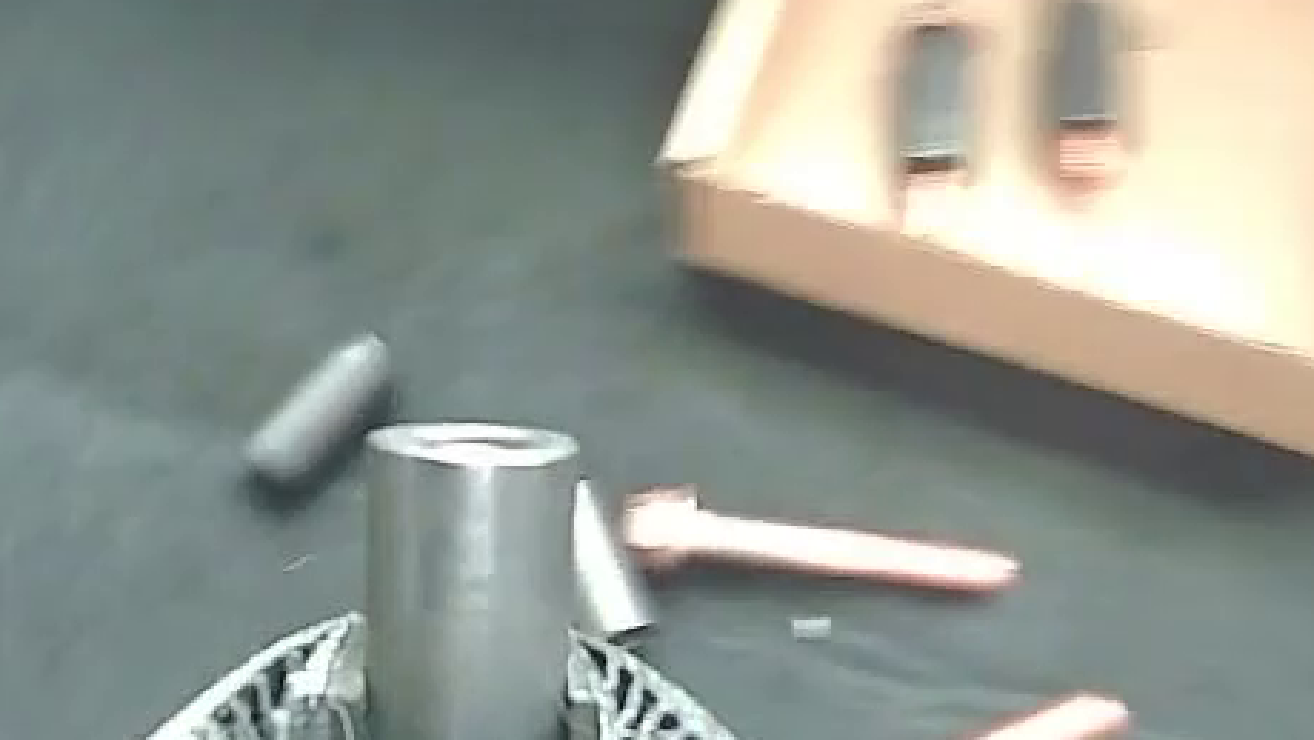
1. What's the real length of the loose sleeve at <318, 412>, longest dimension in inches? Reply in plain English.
1.8 inches or so.
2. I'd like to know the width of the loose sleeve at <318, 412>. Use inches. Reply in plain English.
It measures about 0.8 inches.
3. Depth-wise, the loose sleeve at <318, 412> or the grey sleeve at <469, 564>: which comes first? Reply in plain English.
That would be the grey sleeve.
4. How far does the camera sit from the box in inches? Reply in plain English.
Looks like 11.0 inches.
